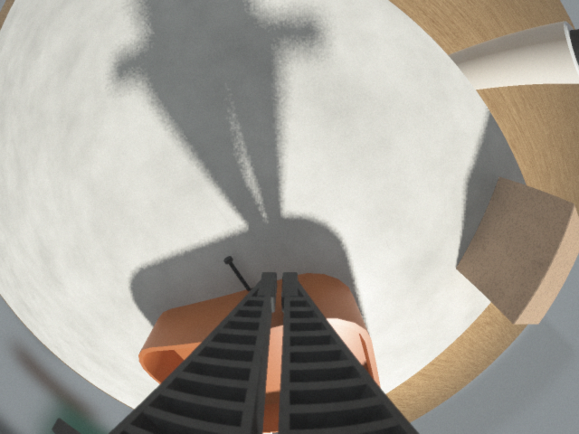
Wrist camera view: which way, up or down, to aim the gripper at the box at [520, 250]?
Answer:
up
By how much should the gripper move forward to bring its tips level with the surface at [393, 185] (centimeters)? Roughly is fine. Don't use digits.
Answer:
two centimetres
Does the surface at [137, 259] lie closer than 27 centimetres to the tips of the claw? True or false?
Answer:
true
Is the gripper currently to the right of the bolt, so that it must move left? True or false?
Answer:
true
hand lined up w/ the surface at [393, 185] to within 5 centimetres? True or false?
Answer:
false
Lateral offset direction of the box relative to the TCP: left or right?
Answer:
right
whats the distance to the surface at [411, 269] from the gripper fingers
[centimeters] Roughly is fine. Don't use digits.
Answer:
ten centimetres
